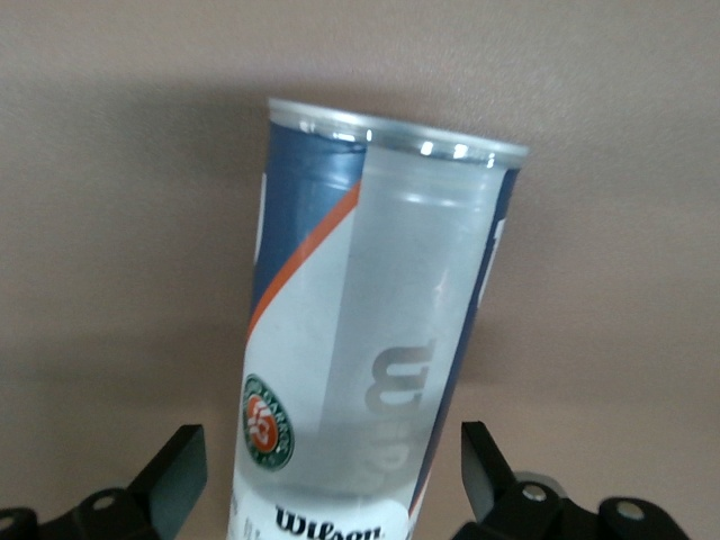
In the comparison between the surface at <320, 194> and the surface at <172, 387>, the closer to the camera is the surface at <320, 194>.
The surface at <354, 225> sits 10 cm from the camera.
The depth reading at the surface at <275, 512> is 14 cm.
